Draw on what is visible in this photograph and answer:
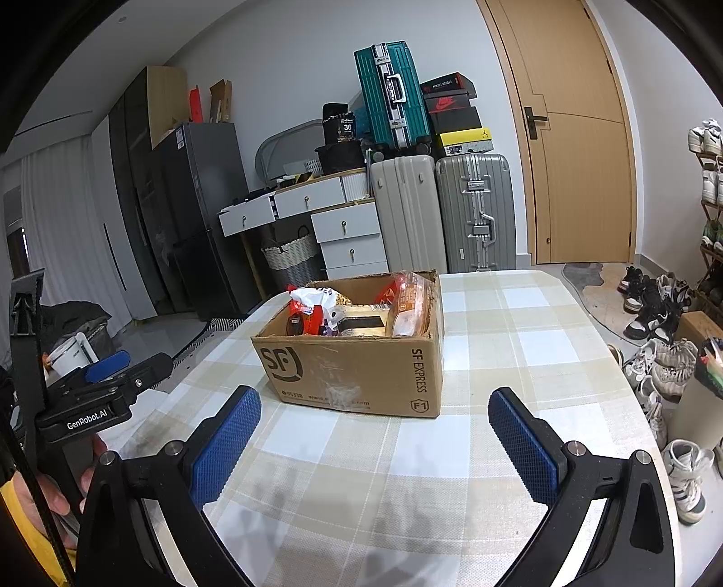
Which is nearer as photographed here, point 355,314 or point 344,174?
point 355,314

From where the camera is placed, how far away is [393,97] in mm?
1226

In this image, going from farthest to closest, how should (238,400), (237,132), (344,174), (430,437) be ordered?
(237,132) → (344,174) → (430,437) → (238,400)

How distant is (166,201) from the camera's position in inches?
69.77

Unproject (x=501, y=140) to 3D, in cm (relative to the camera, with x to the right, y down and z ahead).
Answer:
(95.0, -109.1, 154.5)

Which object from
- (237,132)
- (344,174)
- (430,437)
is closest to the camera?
(430,437)

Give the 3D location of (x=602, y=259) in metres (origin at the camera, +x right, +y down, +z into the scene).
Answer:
(2.011, -0.336, 1.667)

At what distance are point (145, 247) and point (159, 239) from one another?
323 mm

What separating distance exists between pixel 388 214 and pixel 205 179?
138.6 cm

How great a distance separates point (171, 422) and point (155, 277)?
103.34 inches

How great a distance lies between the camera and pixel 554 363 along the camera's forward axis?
0.300m

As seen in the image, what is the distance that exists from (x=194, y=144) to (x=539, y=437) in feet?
7.431

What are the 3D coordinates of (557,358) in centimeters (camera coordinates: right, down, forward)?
(27.0, 8.6, 30.6)

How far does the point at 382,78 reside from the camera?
1.185 metres

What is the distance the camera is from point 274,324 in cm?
35.9

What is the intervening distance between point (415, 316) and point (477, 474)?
6.88 inches

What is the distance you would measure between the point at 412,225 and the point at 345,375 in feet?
4.122

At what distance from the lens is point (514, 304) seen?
0.460 meters

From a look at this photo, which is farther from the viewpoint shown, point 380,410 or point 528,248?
point 528,248

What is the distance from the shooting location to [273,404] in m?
0.358

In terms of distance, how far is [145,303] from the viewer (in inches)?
96.78

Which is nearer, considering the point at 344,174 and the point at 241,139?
the point at 344,174

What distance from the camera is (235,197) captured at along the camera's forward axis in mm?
1974
